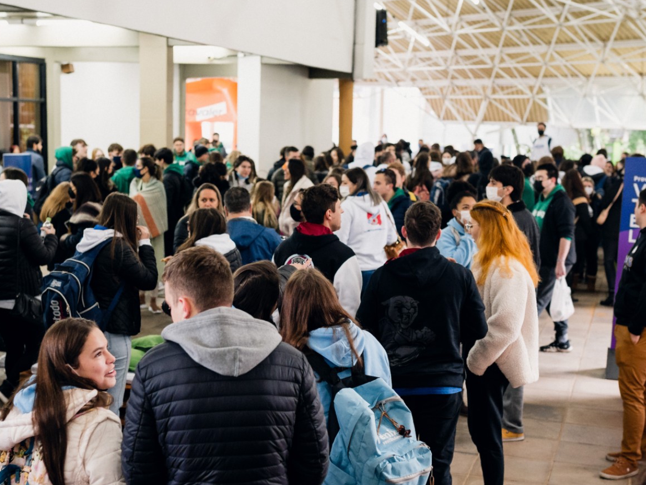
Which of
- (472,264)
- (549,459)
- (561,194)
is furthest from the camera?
(561,194)

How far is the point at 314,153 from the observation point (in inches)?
725

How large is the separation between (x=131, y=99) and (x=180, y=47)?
2076mm

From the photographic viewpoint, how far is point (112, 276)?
5487mm

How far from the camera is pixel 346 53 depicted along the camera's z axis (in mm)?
18767

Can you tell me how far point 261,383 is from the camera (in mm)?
2492

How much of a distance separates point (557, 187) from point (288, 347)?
6069 millimetres

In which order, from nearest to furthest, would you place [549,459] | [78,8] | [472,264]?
[472,264]
[549,459]
[78,8]

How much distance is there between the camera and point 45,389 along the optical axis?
2.65 metres

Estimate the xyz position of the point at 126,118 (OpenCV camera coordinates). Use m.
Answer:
(-3.95, -2.48, 17.52)

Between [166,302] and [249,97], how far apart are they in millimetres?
13626

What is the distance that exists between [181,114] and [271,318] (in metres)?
16.4

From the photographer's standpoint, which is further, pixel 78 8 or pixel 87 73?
pixel 87 73

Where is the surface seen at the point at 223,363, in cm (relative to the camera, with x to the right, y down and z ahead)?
(-28, 34, 244)

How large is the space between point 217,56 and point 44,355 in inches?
588

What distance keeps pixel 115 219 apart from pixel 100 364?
2.89m

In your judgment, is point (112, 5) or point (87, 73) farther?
point (87, 73)

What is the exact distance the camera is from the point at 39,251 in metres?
6.15

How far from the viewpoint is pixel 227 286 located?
105 inches

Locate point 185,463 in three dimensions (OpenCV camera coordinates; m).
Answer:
(-0.39, 0.63, 2.46)

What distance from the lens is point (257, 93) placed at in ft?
52.7

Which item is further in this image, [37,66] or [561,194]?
[37,66]

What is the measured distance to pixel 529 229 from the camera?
7.08 m
